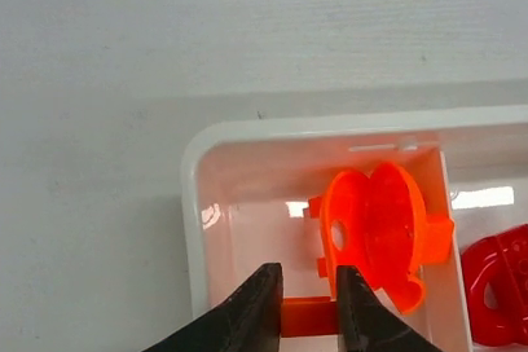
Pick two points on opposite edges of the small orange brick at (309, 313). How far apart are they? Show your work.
Actual size ≈ 1.1 cm
Edge pixels: (309, 298), (309, 335)
Size in the image = 335 - 298 = 37 px
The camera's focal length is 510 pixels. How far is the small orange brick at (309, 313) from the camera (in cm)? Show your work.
Depth = focal length * actual size / size in the image = 510 * 1.1 / 37 = 15.2 cm
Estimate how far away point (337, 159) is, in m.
0.181
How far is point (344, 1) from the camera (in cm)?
23.2
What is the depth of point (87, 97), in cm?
20.8
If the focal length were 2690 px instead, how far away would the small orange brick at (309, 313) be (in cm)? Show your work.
Depth = focal length * actual size / size in the image = 2690 * 1.1 / 37 = 80.0 cm
